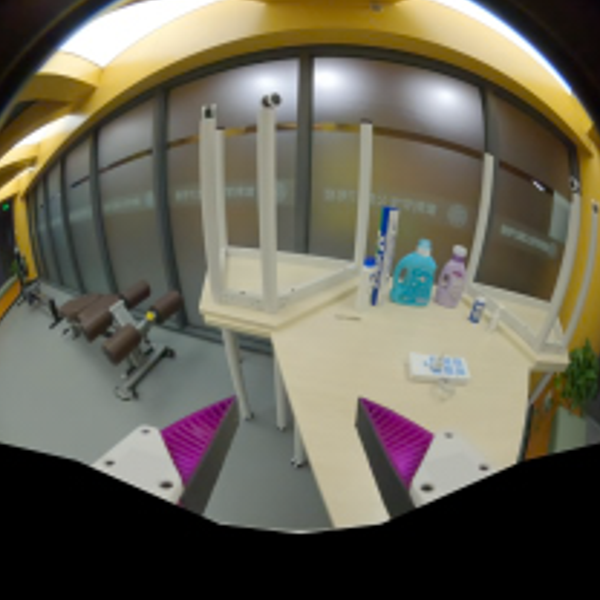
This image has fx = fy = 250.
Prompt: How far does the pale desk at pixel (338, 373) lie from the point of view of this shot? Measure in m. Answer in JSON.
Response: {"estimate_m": 0.67}

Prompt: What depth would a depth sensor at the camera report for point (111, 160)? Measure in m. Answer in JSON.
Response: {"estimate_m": 1.34}

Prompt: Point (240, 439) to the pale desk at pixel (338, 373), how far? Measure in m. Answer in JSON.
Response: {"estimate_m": 0.88}

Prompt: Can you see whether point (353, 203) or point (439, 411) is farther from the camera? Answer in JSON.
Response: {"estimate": "point (353, 203)"}

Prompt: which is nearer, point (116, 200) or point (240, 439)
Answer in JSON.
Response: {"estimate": "point (240, 439)"}

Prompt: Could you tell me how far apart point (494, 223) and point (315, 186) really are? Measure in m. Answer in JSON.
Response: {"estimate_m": 1.02}

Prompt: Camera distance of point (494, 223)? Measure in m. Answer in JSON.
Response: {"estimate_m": 1.02}

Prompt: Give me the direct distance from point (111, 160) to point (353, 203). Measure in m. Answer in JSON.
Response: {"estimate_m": 1.93}

